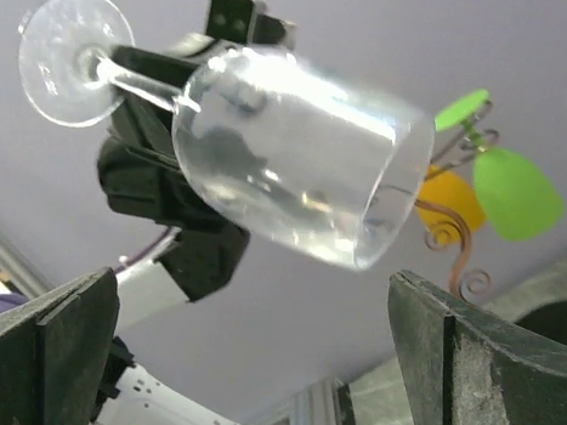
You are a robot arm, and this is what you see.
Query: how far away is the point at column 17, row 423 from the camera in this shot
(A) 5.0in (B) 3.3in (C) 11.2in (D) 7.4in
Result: (B)
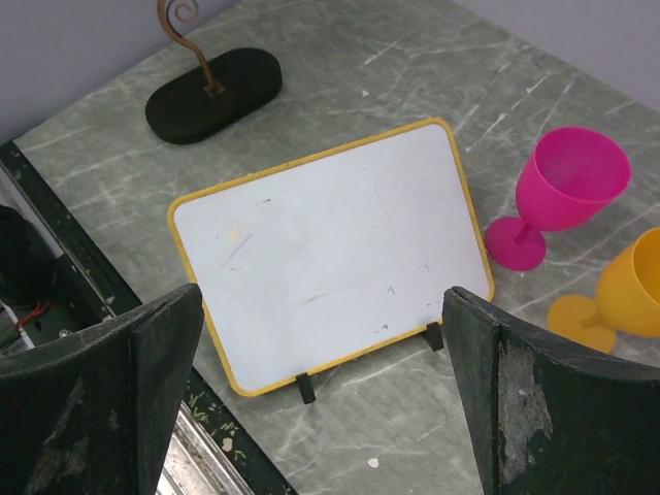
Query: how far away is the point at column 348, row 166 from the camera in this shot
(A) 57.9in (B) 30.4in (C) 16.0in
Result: (C)
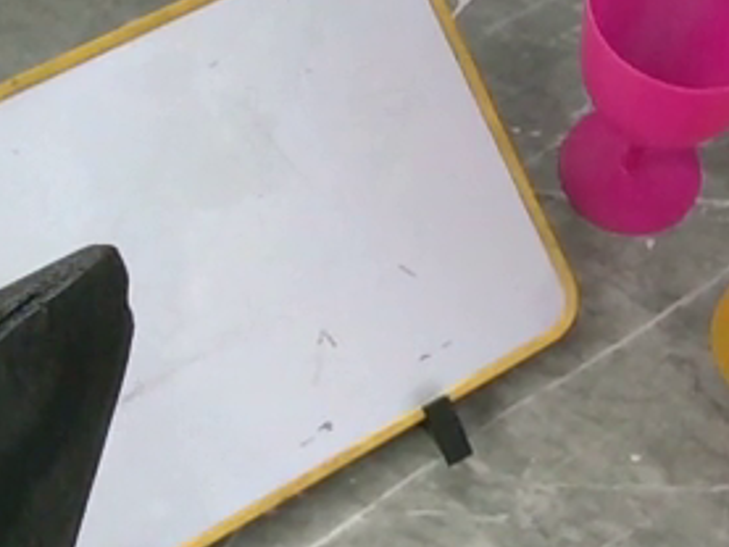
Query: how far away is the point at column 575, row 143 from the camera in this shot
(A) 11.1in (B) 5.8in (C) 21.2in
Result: (C)
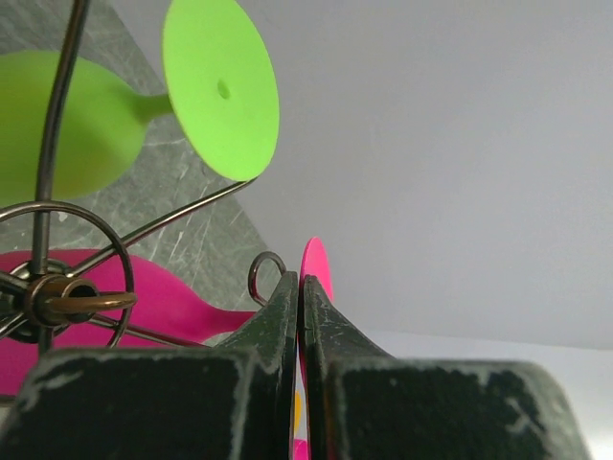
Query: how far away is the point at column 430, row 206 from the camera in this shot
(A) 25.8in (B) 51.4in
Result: (A)
